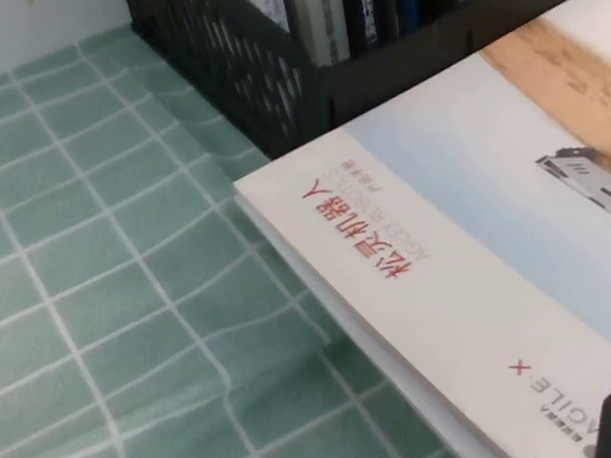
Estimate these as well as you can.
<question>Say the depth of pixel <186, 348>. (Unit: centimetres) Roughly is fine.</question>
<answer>37 cm</answer>
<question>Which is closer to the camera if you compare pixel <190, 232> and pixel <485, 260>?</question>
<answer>pixel <485, 260></answer>
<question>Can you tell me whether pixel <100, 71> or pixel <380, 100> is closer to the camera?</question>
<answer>pixel <380, 100></answer>
